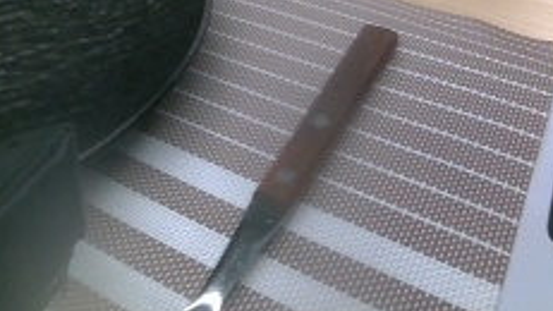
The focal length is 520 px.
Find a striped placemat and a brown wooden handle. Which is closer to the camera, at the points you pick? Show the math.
Striped placemat: pixel (360, 309), depth ≈ 14.7 cm
Brown wooden handle: pixel (293, 171), depth ≈ 17.5 cm
Depths: 14.7 < 17.5
Closer: striped placemat
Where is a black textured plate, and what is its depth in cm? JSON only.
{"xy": [8, 20], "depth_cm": 23.7}
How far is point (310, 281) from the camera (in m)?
0.153
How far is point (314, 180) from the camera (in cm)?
17.8
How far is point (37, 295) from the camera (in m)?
0.073
